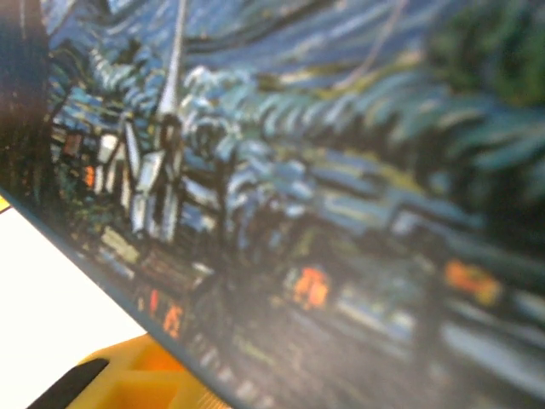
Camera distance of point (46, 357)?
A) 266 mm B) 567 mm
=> A) 266 mm
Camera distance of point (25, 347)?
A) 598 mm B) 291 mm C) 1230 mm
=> B) 291 mm
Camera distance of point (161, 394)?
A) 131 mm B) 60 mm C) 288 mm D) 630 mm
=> B) 60 mm
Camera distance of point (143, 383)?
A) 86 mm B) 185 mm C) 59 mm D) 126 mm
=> C) 59 mm
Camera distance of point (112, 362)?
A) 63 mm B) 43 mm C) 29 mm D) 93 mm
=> A) 63 mm
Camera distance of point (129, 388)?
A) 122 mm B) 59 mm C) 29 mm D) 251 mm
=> B) 59 mm
